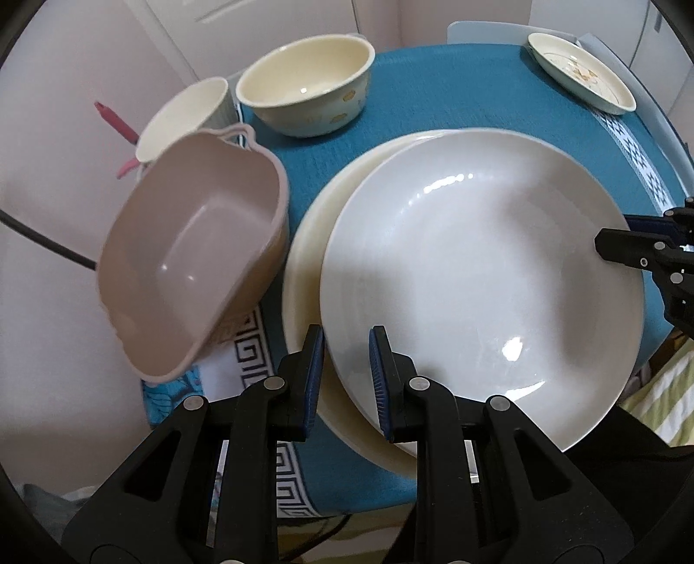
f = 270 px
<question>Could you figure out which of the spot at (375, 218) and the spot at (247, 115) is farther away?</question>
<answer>the spot at (247, 115)</answer>
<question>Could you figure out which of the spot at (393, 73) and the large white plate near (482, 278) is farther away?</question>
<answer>the spot at (393, 73)</answer>
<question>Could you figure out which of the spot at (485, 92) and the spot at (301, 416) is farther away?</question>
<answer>the spot at (485, 92)</answer>
